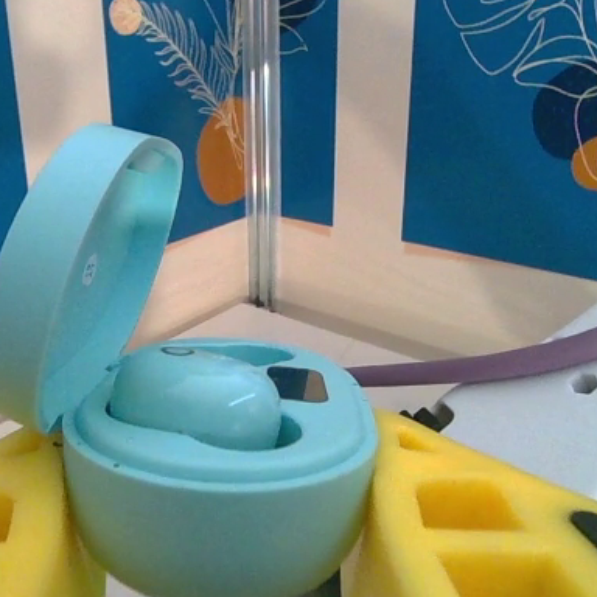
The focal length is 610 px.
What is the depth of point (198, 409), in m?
0.069
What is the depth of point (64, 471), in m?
0.074
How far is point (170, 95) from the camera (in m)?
0.825
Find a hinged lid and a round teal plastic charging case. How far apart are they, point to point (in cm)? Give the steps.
Hinged lid: pixel (86, 240), depth ≈ 7.0 cm
Round teal plastic charging case: pixel (184, 516), depth ≈ 6.1 cm
Difference in the image plane ≈ 3.0 cm
Depth difference = 7.0 - 6.1 = 0.9 cm
Distance = sqrt(difference in the image plane^2 + depth difference^2) = sqrt(3.0^2 + 0.9^2) = 3.1 cm
